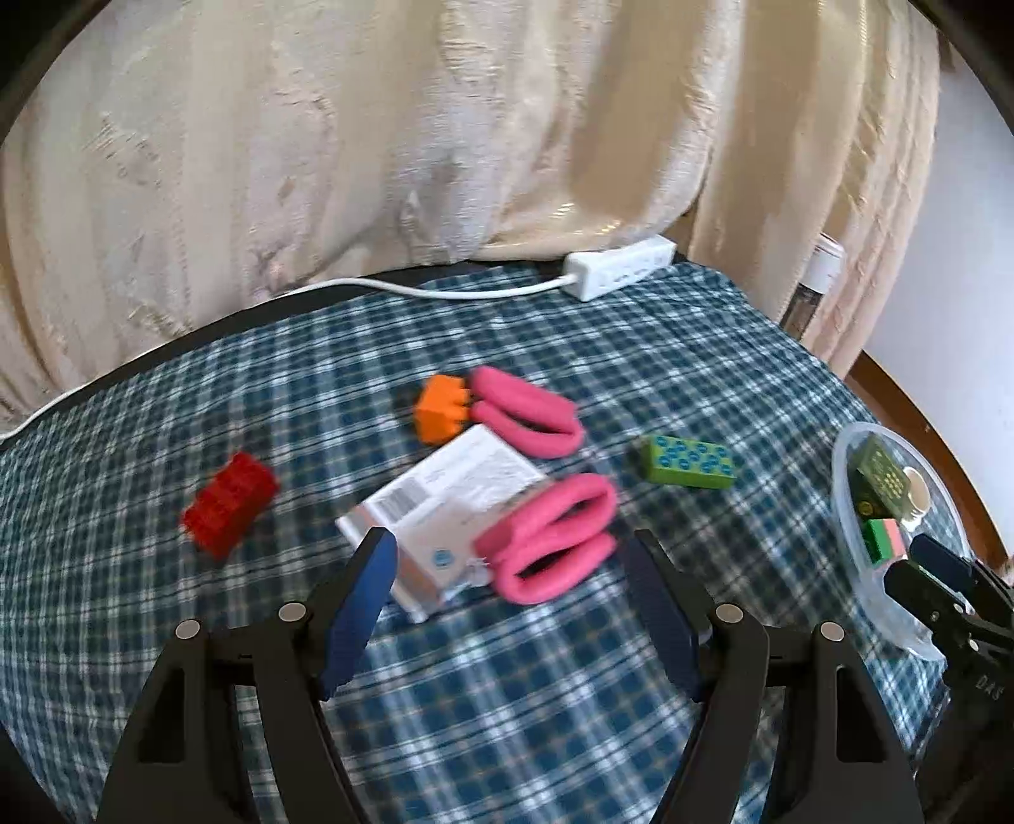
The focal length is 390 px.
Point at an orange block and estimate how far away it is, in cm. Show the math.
Position in the image: (440, 409)
Edge pixels: (412, 409), (469, 411)
Span in the image = sqrt((469 - 412)^2 + (411 - 409)^2) = 57 px
Physical span: about 3.4 cm
Distance = focal length * physical span / span in the image = 390 * 3.4 / 57 = 23.3 cm
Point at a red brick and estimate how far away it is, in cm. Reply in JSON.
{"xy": [229, 503], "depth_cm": 17.7}
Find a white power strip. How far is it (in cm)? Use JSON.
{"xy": [618, 273], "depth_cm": 38.5}
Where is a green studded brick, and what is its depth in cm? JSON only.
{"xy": [687, 461], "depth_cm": 22.8}
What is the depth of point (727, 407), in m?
0.285
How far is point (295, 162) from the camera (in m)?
0.249
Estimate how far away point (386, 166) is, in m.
0.257
